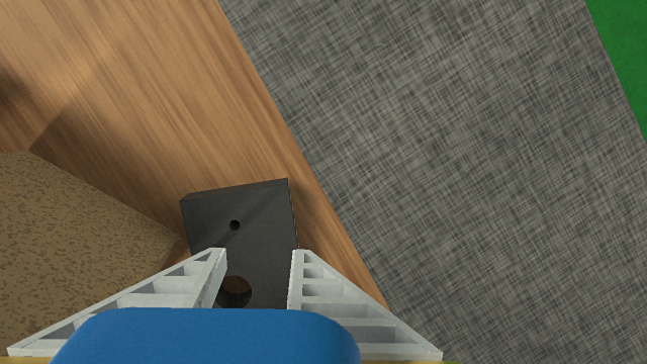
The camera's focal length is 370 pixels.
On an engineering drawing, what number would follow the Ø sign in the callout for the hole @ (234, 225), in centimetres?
0.6
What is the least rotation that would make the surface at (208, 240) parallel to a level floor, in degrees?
0
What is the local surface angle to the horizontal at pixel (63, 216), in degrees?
90
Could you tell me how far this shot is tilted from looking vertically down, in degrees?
11
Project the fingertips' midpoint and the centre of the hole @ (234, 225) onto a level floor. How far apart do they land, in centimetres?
2.3
